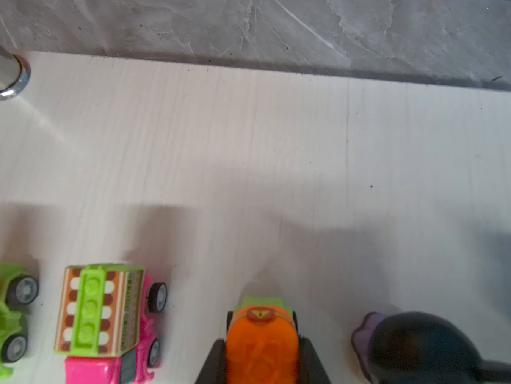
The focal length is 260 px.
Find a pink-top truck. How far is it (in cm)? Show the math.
Pixel: (107, 339)
Edge pixels: (58, 321), (156, 334)
Size in pixels = sqrt((156 - 58)^2 + (334 - 321)^2) = 99 px
Physical size: about 3.8 cm
Distance from the camera = focal length * physical size / size in pixels = 260 * 3.8 / 99 = 10.0 cm
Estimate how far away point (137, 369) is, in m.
0.104
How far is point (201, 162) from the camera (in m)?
0.144
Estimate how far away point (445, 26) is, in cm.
25.0
